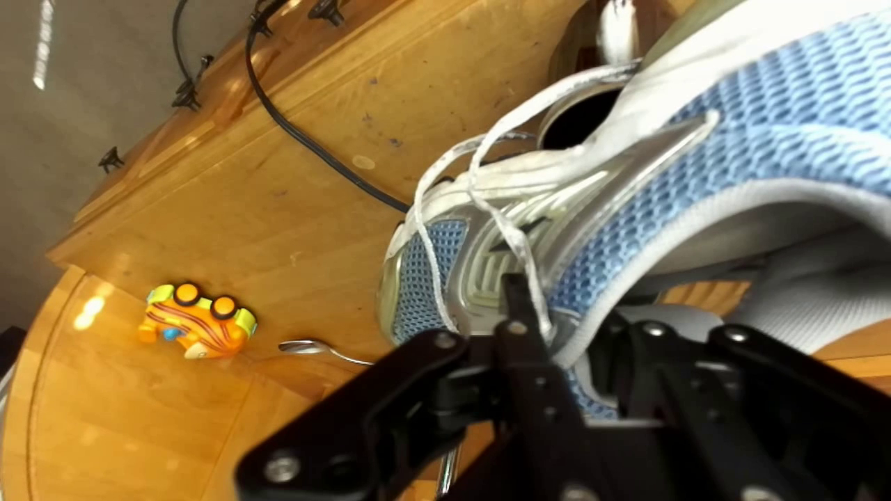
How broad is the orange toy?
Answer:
Looks like 7.6 cm.
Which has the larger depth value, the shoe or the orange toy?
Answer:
The orange toy is further away.
